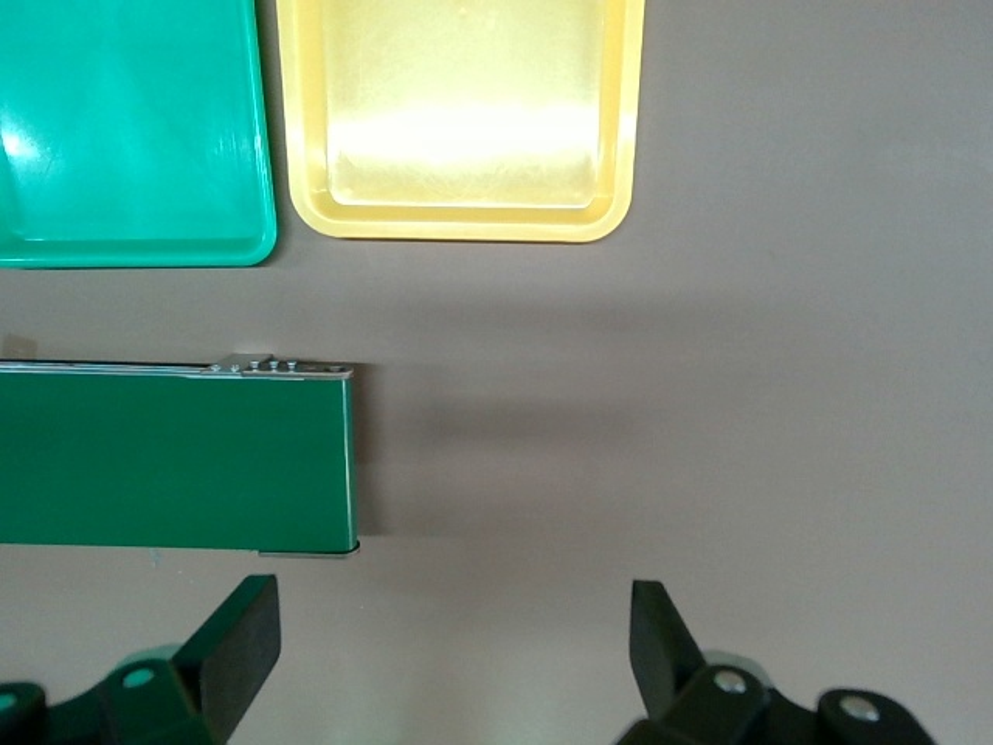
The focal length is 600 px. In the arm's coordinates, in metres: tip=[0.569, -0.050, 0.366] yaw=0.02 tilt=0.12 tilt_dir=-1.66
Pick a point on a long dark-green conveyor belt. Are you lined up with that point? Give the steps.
Long dark-green conveyor belt: pixel (172, 450)
Where the gripper would land: (488, 346)
Offset right in the picture ≈ -0.250 m
Offset up in the picture ≈ -0.069 m
Picture right, in the arm's axes = (cos(yaw), sin(yaw)) = (cos(0.02), sin(0.02)) = (1.000, 0.020)
Picture up, in the arm's axes = (-sin(yaw), cos(yaw)) = (-0.020, 1.000)
Move = offset right · picture right + offset up · picture up = -0.250 · (1.000, 0.020) + (-0.069) · (-0.020, 1.000) = (-0.249, -0.074) m
Goal = tip + move = (0.569, -0.050) + (-0.249, -0.074) = (0.320, -0.124) m
Distance to move = √((-0.249)² + (-0.074)²) = 0.260 m
Lined up (within 0.02 m)? 0.260 ≥ 0.02, so no
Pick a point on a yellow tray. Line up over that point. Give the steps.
Yellow tray: pixel (458, 109)
Where the gripper would land: (488, 346)
Offset right in the picture ≈ -0.020 m
Offset up in the picture ≈ 0.191 m
Picture right, in the arm's axes = (cos(yaw), sin(yaw)) = (cos(0.02), sin(0.02)) = (1.000, 0.020)
Picture up, in the arm's axes = (-sin(yaw), cos(yaw)) = (-0.020, 1.000)
Move = offset right · picture right + offset up · picture up = -0.020 · (1.000, 0.020) + 0.191 · (-0.020, 1.000) = (-0.024, 0.191) m
Goal = tip + move = (0.569, -0.050) + (-0.024, 0.191) = (0.545, 0.141) m
Distance to move = √((-0.024)² + 0.191²) = 0.193 m
Lined up before moving (within 0.02 m)? 0.193 ≥ 0.02, so no
